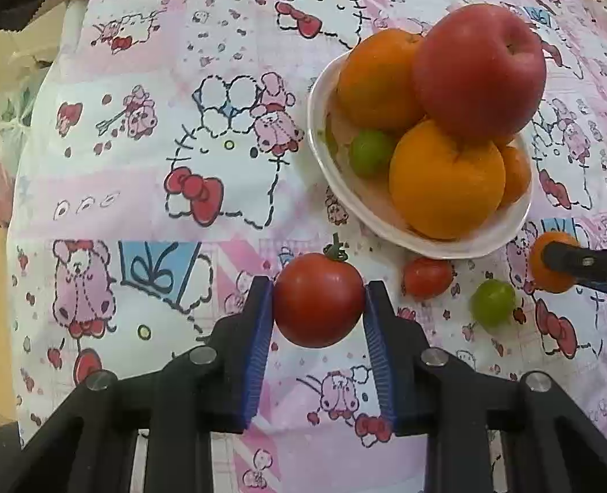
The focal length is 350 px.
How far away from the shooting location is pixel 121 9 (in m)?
0.26

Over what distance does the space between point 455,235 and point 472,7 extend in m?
0.14

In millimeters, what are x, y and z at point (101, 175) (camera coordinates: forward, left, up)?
(223, 148, 47)

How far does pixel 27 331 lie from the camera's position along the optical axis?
177 millimetres

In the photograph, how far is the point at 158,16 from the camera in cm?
26.5

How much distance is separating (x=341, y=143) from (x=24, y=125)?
0.58 meters

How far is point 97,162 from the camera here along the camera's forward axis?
225 millimetres

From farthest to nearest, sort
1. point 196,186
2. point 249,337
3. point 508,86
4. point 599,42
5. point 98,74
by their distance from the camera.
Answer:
point 599,42 → point 98,74 → point 196,186 → point 508,86 → point 249,337

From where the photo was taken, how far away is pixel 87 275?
0.625ft

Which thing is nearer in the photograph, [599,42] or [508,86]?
[508,86]

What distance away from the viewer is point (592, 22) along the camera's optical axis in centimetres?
39.5

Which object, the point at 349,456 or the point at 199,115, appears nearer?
the point at 349,456

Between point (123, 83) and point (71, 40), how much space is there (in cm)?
10.9

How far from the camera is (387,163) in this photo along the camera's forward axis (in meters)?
0.23

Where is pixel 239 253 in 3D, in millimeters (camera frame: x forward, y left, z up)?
(215, 39, -4)

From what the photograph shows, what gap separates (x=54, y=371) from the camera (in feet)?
0.58

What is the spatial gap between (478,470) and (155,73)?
314mm

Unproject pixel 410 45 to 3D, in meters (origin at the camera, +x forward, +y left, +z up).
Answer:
(0.202, -0.073, 0.134)

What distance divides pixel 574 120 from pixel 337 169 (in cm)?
31.0

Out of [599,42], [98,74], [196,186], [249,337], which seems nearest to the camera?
[249,337]

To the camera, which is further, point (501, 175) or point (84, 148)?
point (84, 148)

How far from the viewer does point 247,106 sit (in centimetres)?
25.4
